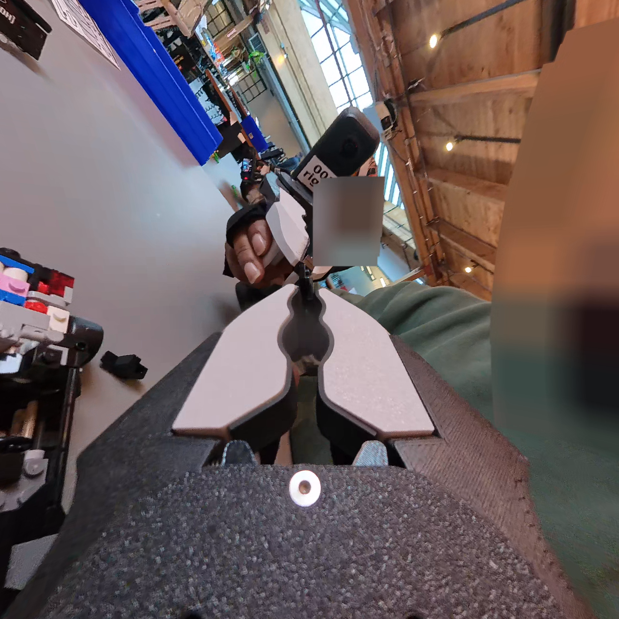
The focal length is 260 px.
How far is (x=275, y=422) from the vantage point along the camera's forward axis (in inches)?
2.76

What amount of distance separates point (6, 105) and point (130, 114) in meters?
0.231

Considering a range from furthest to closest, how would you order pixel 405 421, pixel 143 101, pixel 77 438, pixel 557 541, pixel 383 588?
pixel 143 101
pixel 557 541
pixel 77 438
pixel 405 421
pixel 383 588

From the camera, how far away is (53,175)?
0.187 m

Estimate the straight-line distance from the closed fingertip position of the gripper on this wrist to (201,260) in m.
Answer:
0.243

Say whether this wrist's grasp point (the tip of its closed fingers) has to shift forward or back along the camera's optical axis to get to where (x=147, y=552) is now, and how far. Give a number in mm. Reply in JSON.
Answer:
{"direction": "back", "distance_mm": 102}

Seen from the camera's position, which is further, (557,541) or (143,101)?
(143,101)

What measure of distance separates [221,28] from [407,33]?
140.95 inches

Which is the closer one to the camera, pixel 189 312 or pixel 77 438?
pixel 77 438

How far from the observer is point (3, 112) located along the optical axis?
0.579 feet

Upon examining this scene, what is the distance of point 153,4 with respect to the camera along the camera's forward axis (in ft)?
2.445

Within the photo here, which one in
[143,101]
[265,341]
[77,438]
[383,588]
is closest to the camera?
[383,588]

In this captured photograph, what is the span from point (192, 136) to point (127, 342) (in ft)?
1.832

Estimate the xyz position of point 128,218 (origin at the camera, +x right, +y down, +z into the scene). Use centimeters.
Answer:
(-16.9, -8.5, 24.2)

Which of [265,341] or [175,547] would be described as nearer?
[175,547]

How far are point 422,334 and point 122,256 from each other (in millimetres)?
359

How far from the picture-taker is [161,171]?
1.202ft

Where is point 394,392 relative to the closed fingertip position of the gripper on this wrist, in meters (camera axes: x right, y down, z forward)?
(0.025, 0.033, -0.071)

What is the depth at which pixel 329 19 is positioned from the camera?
16.290 feet

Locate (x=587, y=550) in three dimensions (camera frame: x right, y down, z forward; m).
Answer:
(0.182, 0.158, 0.170)

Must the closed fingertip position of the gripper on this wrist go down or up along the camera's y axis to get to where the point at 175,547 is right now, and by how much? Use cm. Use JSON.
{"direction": "down", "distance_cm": 4.7}

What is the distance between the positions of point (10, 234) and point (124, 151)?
0.726 ft

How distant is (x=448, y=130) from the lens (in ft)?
13.153

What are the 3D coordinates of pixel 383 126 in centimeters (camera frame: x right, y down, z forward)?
(117.7, -289.8, 411.4)

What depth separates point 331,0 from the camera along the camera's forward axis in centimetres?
487.1

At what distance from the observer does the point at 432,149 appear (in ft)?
15.123

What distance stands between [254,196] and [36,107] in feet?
2.608
